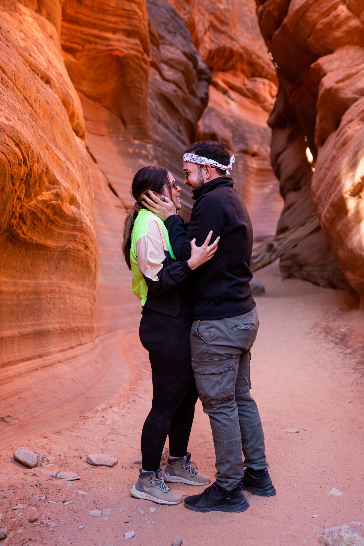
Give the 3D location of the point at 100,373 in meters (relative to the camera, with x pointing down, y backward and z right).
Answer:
(1.03, -4.11, -0.84)

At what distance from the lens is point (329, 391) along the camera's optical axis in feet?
13.6

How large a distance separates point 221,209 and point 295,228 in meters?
8.94

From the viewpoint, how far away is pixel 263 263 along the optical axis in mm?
10734

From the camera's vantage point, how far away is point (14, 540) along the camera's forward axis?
1786mm

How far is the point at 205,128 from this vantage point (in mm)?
15938

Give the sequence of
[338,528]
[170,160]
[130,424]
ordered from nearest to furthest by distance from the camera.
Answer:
[338,528], [130,424], [170,160]

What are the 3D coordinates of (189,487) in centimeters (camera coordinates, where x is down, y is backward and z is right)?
(133, -248, 5)

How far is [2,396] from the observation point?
2.81 meters

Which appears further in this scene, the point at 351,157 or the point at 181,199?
the point at 181,199

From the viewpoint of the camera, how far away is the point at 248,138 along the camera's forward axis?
20734 mm

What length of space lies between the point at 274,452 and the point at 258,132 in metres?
20.7

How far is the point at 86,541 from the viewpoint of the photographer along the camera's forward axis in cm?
185

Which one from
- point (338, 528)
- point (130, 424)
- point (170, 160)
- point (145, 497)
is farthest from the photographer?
point (170, 160)

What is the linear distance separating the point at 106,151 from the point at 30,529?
21.8 feet

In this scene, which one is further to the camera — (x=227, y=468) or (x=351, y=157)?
(x=351, y=157)

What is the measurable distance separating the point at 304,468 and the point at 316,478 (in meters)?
0.15

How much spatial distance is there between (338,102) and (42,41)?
4.30m

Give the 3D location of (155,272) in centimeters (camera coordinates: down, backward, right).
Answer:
(0, -222, -15)

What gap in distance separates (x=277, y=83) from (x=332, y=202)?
21.0m

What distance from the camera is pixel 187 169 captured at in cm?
242

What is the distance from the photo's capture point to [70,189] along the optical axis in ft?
12.1

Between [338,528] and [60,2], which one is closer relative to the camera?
[338,528]
